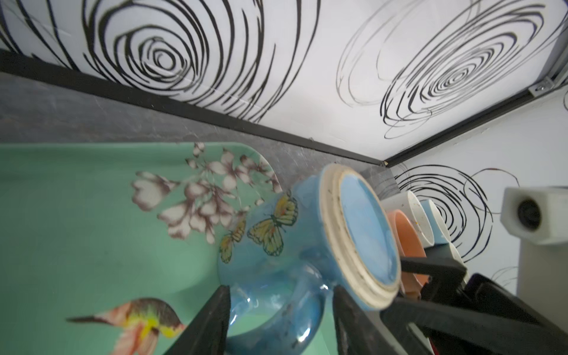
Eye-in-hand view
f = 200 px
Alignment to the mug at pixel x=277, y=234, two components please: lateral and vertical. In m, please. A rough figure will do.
left 0.00m, up 0.01m
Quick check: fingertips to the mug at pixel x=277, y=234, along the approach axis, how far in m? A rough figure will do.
0.03m
